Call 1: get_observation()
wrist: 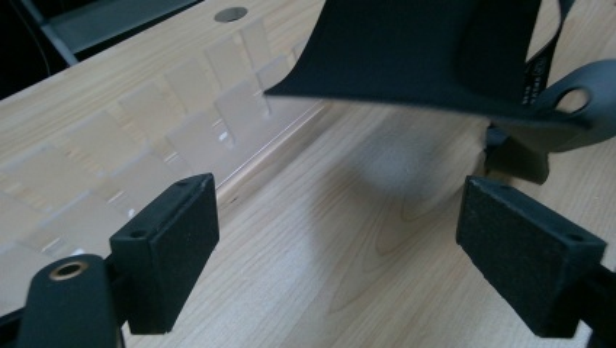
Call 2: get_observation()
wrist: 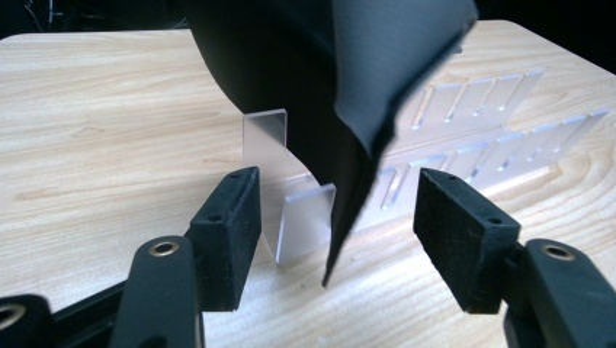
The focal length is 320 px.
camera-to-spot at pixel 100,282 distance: 0.203 m
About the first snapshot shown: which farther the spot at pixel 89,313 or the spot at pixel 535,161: the spot at pixel 535,161
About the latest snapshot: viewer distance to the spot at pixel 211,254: 0.075 m
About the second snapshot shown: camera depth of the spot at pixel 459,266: 0.083 m
